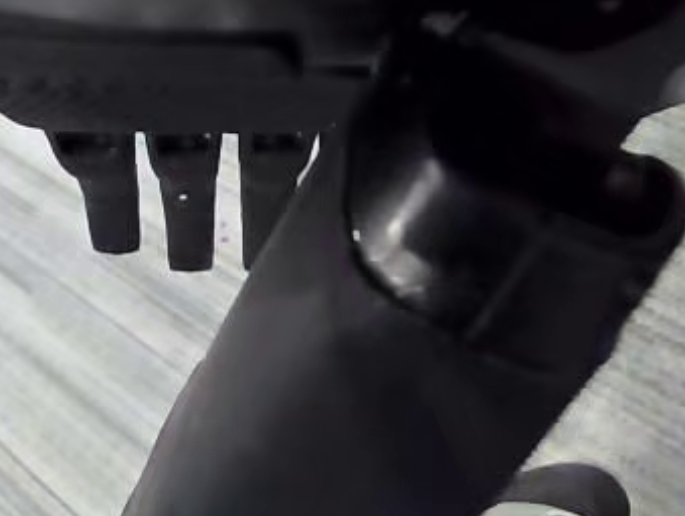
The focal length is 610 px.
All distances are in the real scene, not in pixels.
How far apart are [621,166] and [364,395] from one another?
36 mm

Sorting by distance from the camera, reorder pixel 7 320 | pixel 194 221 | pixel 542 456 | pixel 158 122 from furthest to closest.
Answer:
pixel 7 320 > pixel 542 456 > pixel 194 221 > pixel 158 122

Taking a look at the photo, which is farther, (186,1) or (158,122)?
(158,122)

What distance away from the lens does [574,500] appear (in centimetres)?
51.8

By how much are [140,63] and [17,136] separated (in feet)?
2.71

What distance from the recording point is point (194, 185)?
0.442 ft

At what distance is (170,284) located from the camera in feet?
2.21

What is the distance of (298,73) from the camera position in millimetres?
64

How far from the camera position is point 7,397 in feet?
2.23

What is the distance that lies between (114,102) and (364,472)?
0.06m

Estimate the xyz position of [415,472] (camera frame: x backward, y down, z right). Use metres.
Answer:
(-0.073, 0.025, 0.009)

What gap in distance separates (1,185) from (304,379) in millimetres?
816

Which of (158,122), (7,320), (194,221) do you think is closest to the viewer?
(158,122)

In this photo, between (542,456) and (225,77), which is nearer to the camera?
(225,77)

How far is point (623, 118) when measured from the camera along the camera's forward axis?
6.8cm

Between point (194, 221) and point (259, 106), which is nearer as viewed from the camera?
point (259, 106)

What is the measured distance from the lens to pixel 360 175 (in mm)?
63

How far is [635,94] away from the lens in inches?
2.66

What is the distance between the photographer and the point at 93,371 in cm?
66.7

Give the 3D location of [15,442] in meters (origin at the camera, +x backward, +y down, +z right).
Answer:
(-0.665, 0.215, -0.379)

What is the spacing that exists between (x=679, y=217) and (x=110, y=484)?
68.5 cm

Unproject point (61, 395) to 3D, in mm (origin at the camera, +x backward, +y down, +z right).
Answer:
(-668, 160, -323)

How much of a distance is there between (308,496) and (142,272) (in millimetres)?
631
